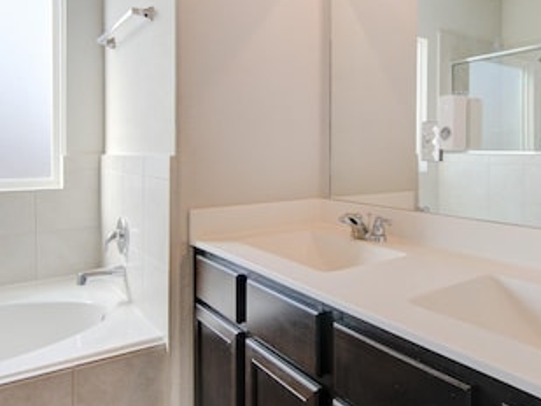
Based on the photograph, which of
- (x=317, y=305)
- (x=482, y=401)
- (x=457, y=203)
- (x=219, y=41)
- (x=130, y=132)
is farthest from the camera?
(x=130, y=132)

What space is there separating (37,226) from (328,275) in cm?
178

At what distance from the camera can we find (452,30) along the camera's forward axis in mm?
1309

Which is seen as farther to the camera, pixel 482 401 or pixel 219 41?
pixel 219 41

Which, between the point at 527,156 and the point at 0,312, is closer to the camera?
the point at 527,156

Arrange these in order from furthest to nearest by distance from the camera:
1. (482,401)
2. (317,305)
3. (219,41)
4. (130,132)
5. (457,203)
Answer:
(130,132)
(219,41)
(457,203)
(317,305)
(482,401)

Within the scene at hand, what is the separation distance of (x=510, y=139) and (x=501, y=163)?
0.25ft

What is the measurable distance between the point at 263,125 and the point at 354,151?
0.38 meters

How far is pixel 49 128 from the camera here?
2436mm

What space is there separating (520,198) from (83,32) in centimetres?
224

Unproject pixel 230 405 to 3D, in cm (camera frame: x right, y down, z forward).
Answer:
(-10, 60, 144)

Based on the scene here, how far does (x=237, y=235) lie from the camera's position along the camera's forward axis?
1.68 m

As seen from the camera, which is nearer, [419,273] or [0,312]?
[419,273]

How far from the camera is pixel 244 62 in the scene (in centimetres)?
167

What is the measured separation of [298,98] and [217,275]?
31.6 inches

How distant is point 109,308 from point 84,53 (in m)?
1.30

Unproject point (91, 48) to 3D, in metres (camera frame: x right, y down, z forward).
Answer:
(-0.91, -0.83, 2.39)

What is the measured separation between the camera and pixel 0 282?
2.31 m

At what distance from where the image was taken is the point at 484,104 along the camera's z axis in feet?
4.07

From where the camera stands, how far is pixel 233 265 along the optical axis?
54.6 inches

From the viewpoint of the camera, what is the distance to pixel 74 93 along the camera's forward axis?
239 centimetres

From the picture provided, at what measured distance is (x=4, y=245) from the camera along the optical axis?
7.53 feet

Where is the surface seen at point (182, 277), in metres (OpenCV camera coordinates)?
(-0.29, 0.25, 1.66)
